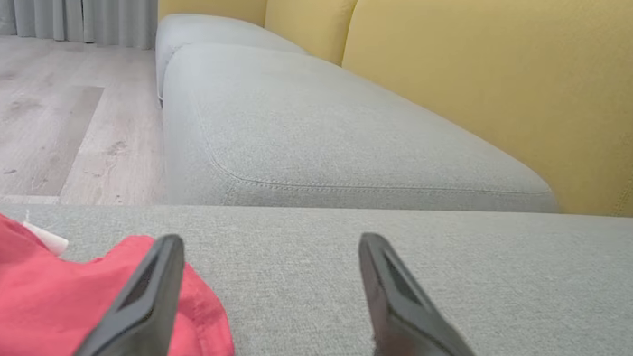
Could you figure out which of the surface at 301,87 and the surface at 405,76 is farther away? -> the surface at 405,76
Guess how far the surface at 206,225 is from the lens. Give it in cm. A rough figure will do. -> 32 cm
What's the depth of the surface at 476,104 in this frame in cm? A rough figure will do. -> 97 cm
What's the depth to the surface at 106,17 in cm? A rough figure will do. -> 317 cm
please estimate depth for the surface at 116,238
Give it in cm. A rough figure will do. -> 28 cm
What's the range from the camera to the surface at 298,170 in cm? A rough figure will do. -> 56 cm
